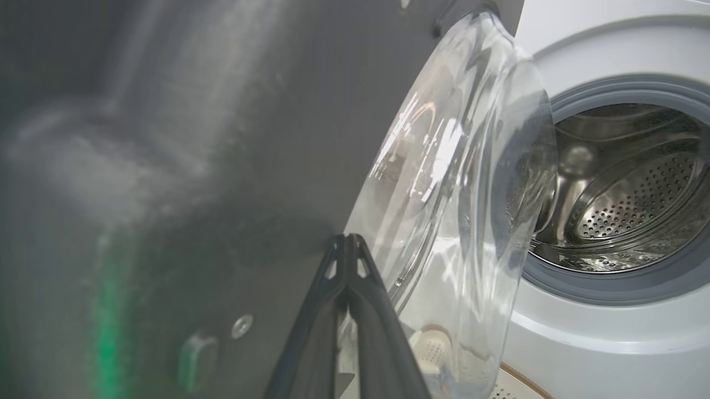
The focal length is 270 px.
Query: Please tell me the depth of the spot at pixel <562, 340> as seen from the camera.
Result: 0.418 m.
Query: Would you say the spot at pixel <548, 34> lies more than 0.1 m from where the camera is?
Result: Yes.
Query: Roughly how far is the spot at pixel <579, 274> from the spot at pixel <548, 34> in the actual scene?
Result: 0.338 m.
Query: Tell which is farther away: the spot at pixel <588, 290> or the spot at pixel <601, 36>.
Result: The spot at pixel <588, 290>.
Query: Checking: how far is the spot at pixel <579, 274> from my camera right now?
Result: 0.403 m.
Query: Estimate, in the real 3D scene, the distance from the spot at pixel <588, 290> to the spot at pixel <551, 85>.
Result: 0.300 m.
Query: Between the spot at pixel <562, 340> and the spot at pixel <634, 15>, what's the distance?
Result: 0.442 m.
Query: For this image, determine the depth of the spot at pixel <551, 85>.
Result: 0.326 m.
